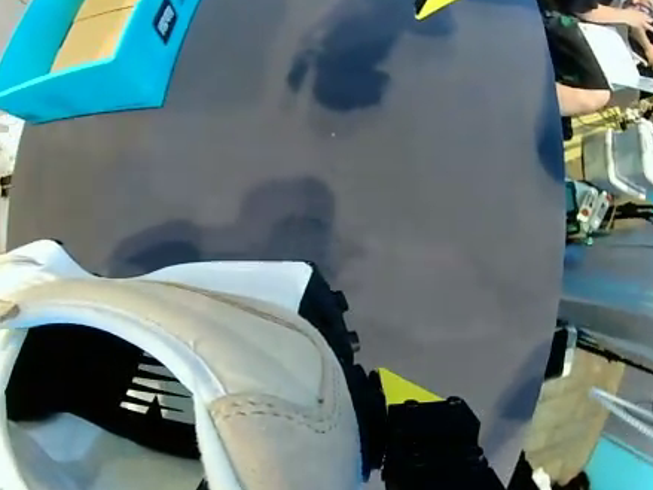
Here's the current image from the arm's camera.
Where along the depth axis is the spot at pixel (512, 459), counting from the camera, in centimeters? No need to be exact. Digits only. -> 42
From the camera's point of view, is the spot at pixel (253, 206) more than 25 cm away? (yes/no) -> yes
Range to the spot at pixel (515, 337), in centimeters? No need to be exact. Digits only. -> 41
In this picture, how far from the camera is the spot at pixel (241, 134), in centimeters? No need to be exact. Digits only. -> 38
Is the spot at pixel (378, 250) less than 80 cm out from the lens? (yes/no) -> yes
